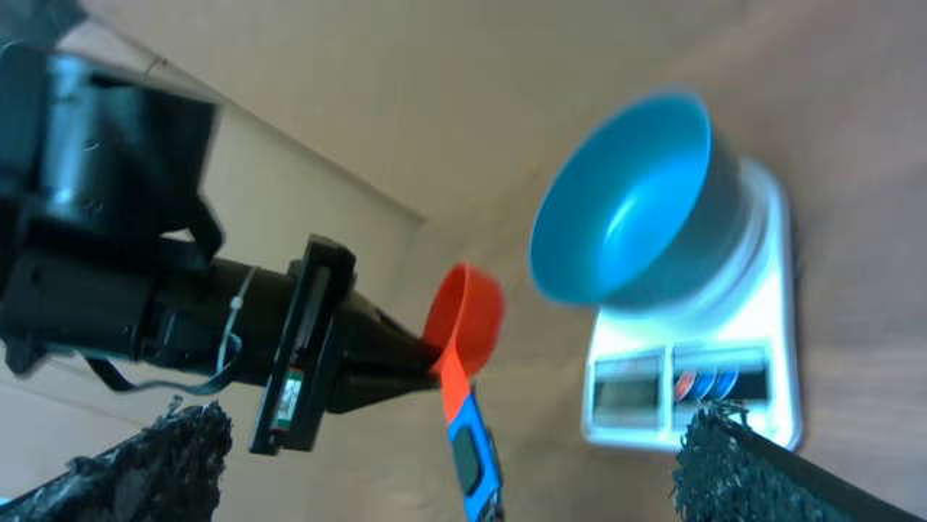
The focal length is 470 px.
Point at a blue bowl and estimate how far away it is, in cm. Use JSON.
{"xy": [639, 219], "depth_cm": 39.0}
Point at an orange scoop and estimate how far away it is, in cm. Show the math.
Location: (465, 316)
Edge pixels: (442, 390), (481, 271)
Apparent size = sqrt((481 - 442)^2 + (390 - 271)^2) = 125 px
Physical size: about 6.2 cm
Distance = focal length * physical size / apparent size = 470 * 6.2 / 125 = 23.3 cm
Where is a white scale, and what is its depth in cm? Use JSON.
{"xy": [687, 353], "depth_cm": 31.5}
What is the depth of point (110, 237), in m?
0.188
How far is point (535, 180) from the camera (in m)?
0.694
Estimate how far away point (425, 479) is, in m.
0.568
